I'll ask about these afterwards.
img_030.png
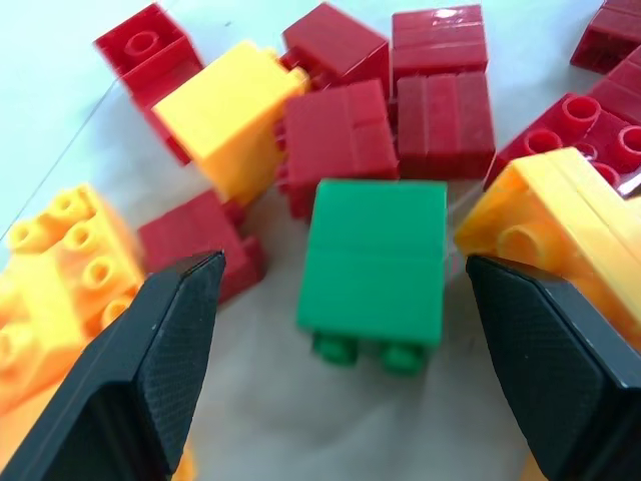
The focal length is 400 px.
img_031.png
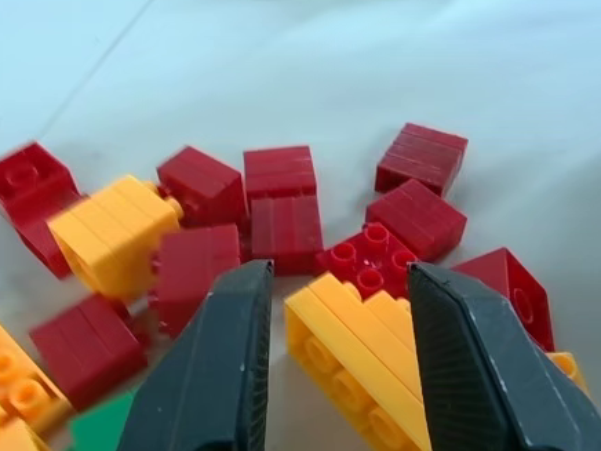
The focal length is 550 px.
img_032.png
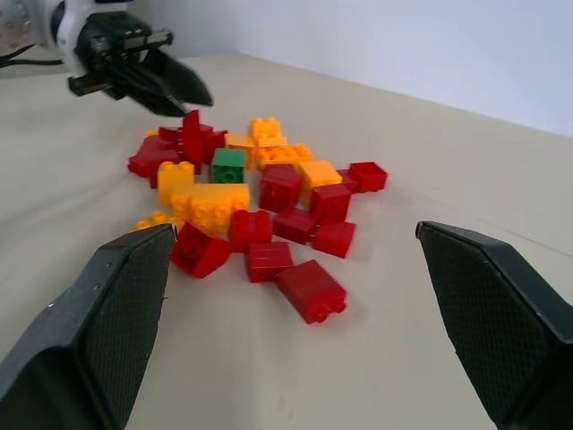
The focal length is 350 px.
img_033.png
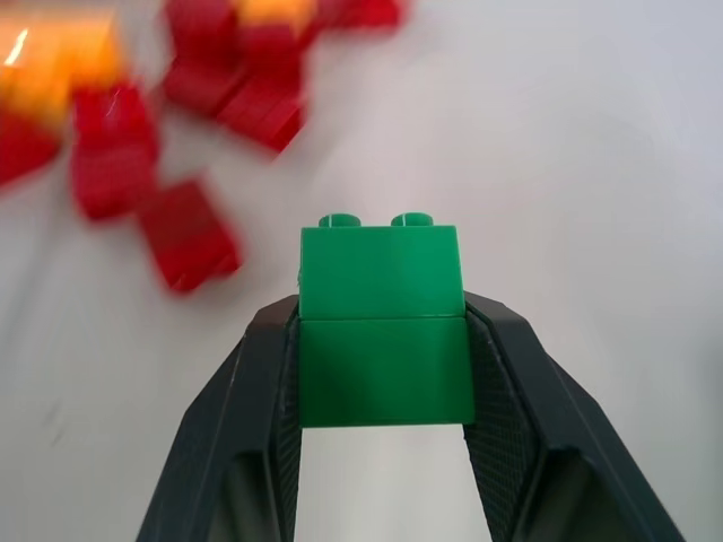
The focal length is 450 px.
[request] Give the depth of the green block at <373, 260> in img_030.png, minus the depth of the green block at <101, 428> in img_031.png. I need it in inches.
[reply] -2.1 inches
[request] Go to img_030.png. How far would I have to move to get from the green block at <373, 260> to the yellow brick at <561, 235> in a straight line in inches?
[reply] about 1.6 inches
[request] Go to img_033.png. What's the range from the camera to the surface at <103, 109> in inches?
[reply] about 7.4 inches
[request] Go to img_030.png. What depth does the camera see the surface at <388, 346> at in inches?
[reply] about 3.3 inches
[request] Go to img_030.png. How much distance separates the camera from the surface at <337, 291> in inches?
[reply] about 3.4 inches
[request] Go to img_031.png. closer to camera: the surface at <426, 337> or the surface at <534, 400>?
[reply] the surface at <534, 400>
